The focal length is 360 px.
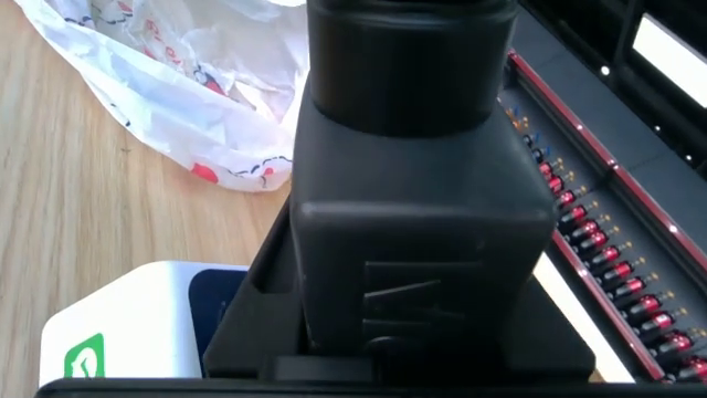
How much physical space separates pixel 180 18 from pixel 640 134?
87.42 inches

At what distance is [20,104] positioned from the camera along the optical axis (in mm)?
164

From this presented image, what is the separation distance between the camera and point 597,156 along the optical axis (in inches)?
70.49

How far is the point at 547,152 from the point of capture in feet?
6.269

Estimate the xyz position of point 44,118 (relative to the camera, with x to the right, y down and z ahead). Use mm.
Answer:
(-146, -38, 170)

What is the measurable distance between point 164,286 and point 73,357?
2.8 centimetres

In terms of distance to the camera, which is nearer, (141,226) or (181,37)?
(141,226)

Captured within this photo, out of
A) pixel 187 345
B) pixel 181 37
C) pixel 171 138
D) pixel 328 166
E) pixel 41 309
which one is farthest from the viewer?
pixel 181 37

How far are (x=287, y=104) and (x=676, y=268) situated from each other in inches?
77.91

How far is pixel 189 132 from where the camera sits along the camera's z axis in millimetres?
211

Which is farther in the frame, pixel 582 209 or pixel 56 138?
pixel 582 209

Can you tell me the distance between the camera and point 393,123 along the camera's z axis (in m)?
0.059

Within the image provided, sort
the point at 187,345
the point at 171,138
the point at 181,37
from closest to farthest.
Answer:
the point at 187,345, the point at 171,138, the point at 181,37

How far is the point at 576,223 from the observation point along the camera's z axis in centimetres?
173.4

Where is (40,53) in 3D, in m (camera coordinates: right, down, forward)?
(-0.165, -0.076, 0.189)

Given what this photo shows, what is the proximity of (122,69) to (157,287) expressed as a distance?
0.459 ft

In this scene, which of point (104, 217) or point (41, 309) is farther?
point (104, 217)

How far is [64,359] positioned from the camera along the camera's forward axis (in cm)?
9.9

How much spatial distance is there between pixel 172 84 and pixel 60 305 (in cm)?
12.6

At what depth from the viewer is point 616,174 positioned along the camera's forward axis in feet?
5.680

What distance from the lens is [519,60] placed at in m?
2.118

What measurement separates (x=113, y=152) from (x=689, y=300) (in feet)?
7.001

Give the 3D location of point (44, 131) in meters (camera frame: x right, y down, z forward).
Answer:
(-0.143, -0.031, 0.166)
